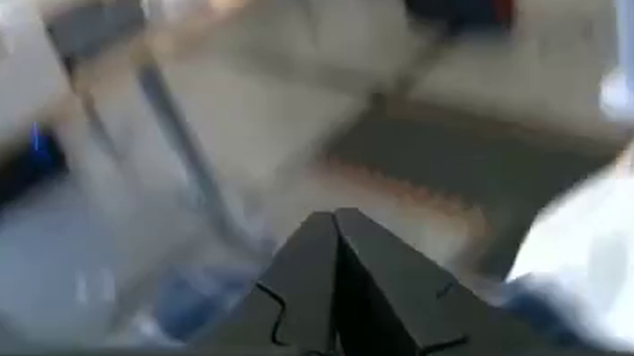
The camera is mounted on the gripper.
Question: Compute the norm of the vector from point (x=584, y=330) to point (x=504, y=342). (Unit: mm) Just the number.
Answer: 456

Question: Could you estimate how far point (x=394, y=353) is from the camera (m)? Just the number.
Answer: 0.071

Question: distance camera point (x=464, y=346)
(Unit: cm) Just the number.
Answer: 6.1

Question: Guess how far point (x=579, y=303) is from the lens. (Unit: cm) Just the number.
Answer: 48.0

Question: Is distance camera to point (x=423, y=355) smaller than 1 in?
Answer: no

